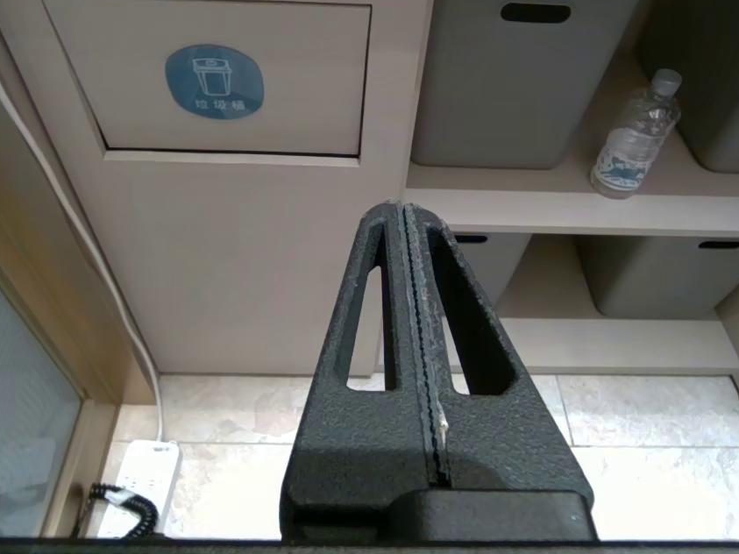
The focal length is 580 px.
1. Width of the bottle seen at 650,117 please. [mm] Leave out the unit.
68
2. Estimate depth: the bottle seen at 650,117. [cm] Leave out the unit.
74.6
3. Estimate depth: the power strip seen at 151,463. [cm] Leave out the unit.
99.9
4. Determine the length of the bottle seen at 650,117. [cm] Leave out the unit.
19.2
